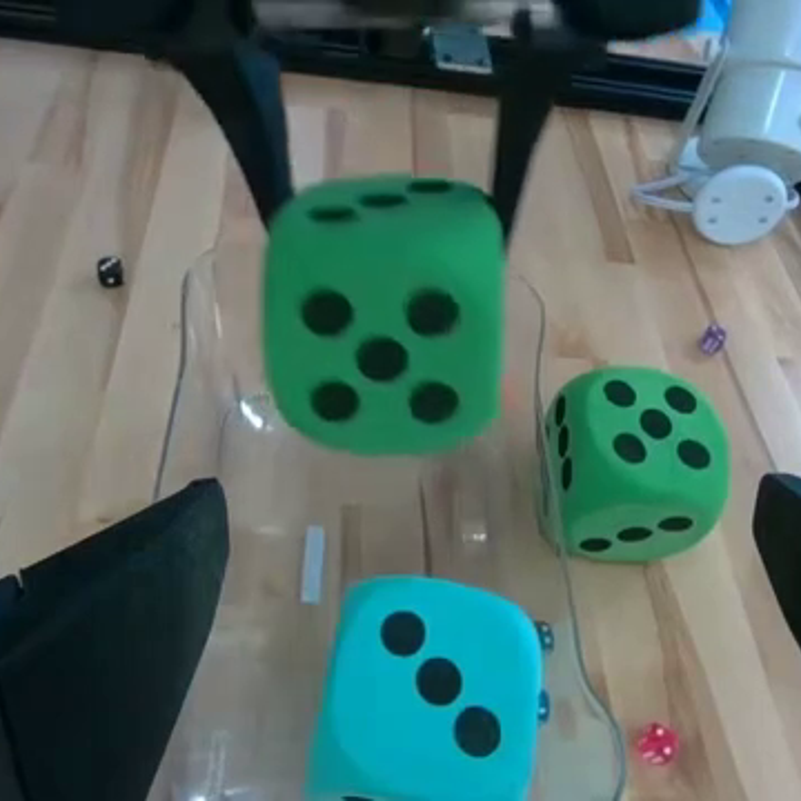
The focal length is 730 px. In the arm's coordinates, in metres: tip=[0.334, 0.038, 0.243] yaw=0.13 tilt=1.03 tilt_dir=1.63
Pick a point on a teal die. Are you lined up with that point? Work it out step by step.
Teal die: pixel (426, 735)
Going straight down, the gripper lands at: (411, 768)
Offset right in the picture: about 0.004 m
Offset up in the picture: about 0.011 m
Picture right, in the arm's axes = (cos(yaw), sin(yaw)) = (cos(0.13), sin(0.13)) = (0.992, 0.130)
Picture up, in the arm's axes = (-sin(yaw), cos(yaw)) = (-0.130, 0.992)
Move = offset right * picture right + offset up * picture up = 0.004 * (0.992, 0.130) + 0.011 * (-0.130, 0.992) = (0.003, 0.011) m
New position = tip + move = (0.334, 0.038) + (0.003, 0.011) = (0.337, 0.049) m
Distance to move = sqrt(0.003^2 + 0.011^2) = 0.011 m
Lined up (within 0.02 m)? 0.011 < 0.02, so yes
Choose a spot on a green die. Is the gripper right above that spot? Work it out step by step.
Green die: pixel (386, 256)
Going straight down, the gripper lands at: (411, 768)
Offset right in the picture: about -0.023 m
Offset up in the picture: about 0.115 m
Picture right, in the arm's axes = (cos(yaw), sin(yaw)) = (cos(0.13), sin(0.13)) = (0.992, 0.130)
Picture up, in the arm's axes = (-sin(yaw), cos(yaw)) = (-0.130, 0.992)
Move = offset right * picture right + offset up * picture up = -0.023 * (0.992, 0.130) + 0.115 * (-0.130, 0.992) = (-0.038, 0.111) m
New position = tip + move = (0.334, 0.038) + (-0.038, 0.111) = (0.296, 0.149) m
Distance to move = sqrt((-0.038)^2 + 0.111^2) = 0.117 m
Lined up (within 0.02 m)? 0.117 >= 0.02, so no
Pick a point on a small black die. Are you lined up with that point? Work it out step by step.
Small black die: pixel (107, 265)
Going straight down, the gripper lands at: (411, 768)
Offset right in the picture: about -0.191 m
Offset up in the picture: about 0.283 m
Picture right, in the arm's axes = (cos(yaw), sin(yaw)) = (cos(0.13), sin(0.13)) = (0.992, 0.130)
Picture up, in the arm's axes = (-sin(yaw), cos(yaw)) = (-0.130, 0.992)
Move = offset right * picture right + offset up * picture up = -0.191 * (0.992, 0.130) + 0.283 * (-0.130, 0.992) = (-0.226, 0.256) m
New position = tip + move = (0.334, 0.038) + (-0.226, 0.256) = (0.108, 0.294) m
Distance to move = sqrt((-0.226)^2 + 0.256^2) = 0.341 m
Lined up (within 0.02 m)? 0.341 >= 0.02, so no
